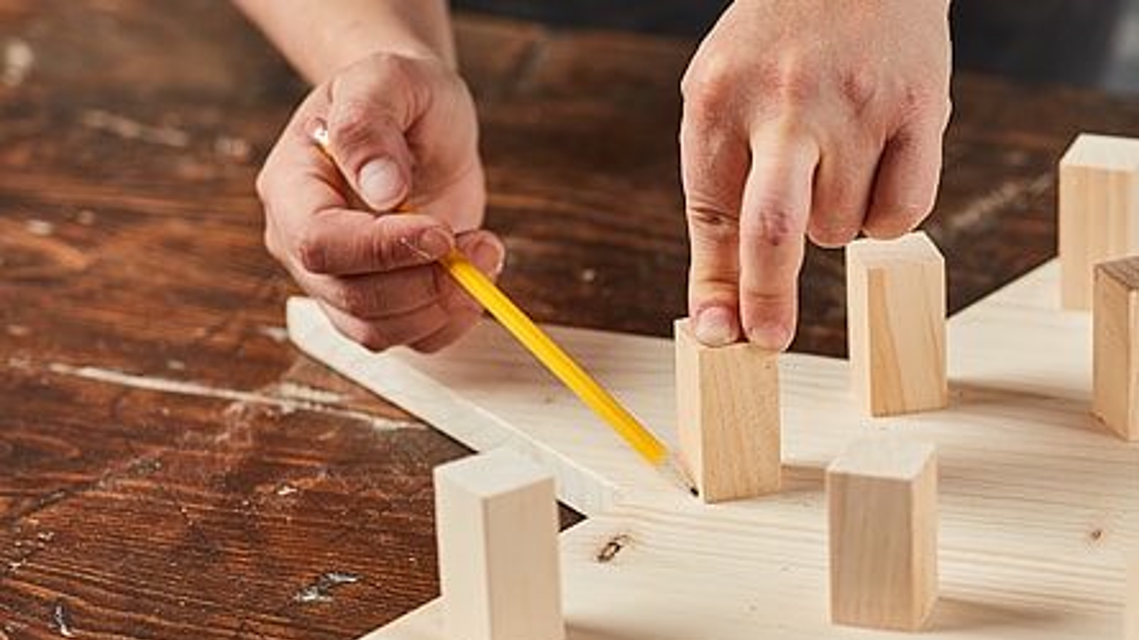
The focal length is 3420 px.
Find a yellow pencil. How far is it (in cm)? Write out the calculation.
Pixel: (549, 352)
Opposite edges: (316, 129), (692, 490)
Apparent span = √((692 - 316)² + (490 - 129)²) = 521 px
Actual span ≈ 15.9 cm
Depth = focal length · actual span / apparent span = 3420 · 15.9 / 521 = 104.4 cm
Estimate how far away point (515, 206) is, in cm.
123.9
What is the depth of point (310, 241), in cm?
107.5
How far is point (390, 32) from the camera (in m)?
1.170
